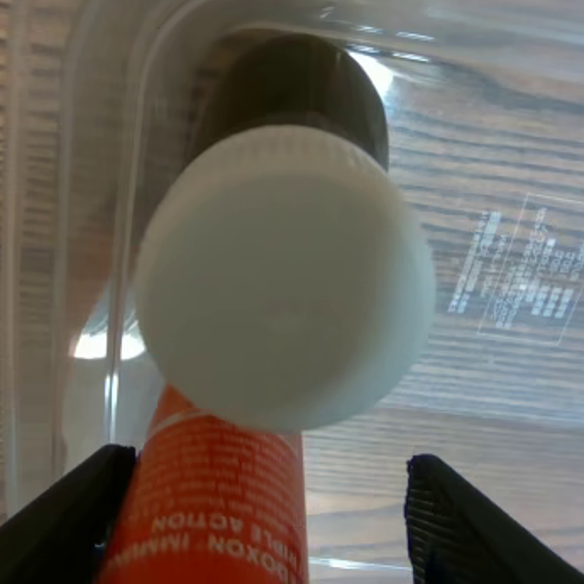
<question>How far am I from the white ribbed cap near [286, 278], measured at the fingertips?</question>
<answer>The white ribbed cap near [286, 278] is 5.5 cm away.</answer>
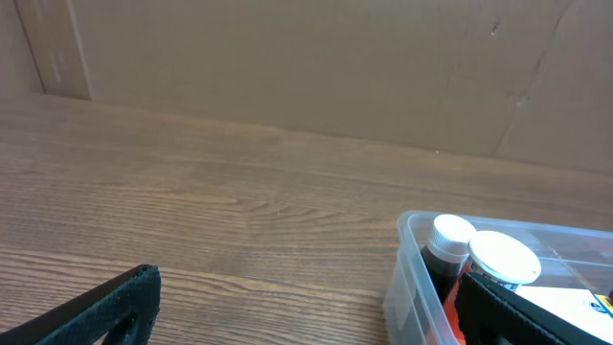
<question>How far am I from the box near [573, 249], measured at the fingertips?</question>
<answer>The box near [573, 249] is 29.2 cm away.</answer>
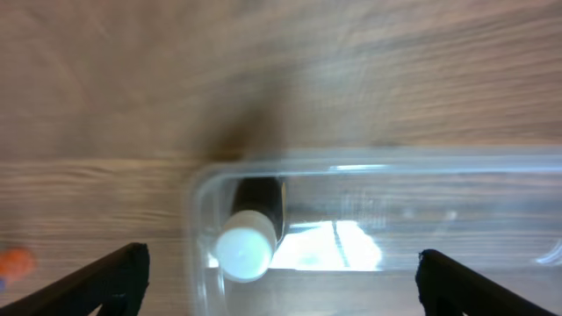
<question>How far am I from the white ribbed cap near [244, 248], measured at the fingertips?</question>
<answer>The white ribbed cap near [244, 248] is 4.5 cm away.</answer>
